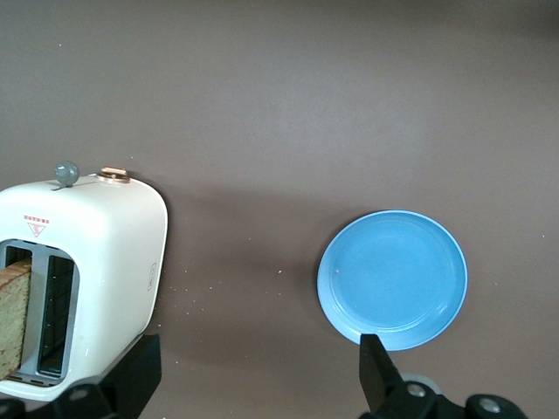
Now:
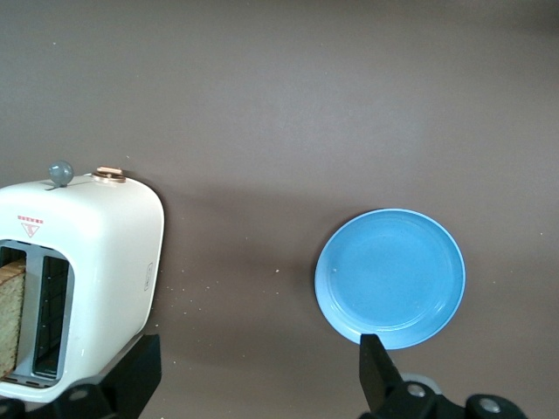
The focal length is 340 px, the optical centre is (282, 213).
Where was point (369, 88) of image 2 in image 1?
[372, 90]
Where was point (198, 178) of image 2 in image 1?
[202, 179]
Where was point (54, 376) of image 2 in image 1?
[58, 375]
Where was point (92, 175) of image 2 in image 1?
[96, 176]
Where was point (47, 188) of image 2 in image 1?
[53, 189]
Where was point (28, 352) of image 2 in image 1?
[33, 351]
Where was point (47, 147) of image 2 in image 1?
[52, 148]
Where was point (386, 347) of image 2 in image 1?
[387, 348]
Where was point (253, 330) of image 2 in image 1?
[256, 330]
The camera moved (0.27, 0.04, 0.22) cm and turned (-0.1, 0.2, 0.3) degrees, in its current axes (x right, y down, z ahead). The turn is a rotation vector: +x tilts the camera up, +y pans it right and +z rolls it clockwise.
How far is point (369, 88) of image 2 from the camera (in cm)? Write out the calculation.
In image 1: (372, 90)
Lens distortion: small
Corrected for the turn = (372, 90) rotated by (0.1, -0.2, -0.3) degrees = (370, 89)
Shift in x = 370 - 369 = 1 px, too small to triangulate
Depth by eye ~ 43.3 cm
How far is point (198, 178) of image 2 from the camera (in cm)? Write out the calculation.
In image 1: (202, 179)
Lens distortion: small
Corrected for the turn = (202, 179) rotated by (0.1, -0.2, -0.3) degrees = (201, 179)
Shift in x = 201 - 198 = 3 px, too small to triangulate
Depth by eye ~ 46.1 cm
